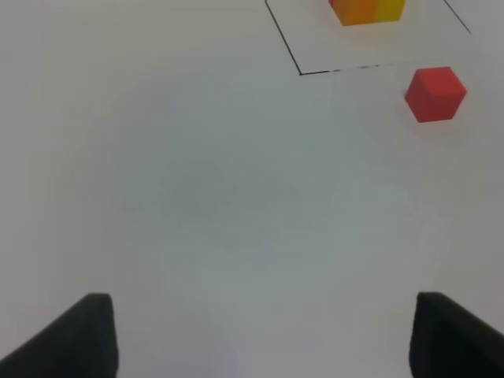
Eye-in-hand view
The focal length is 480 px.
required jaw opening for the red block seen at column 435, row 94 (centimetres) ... 6.3
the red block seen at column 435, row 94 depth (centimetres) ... 47.8
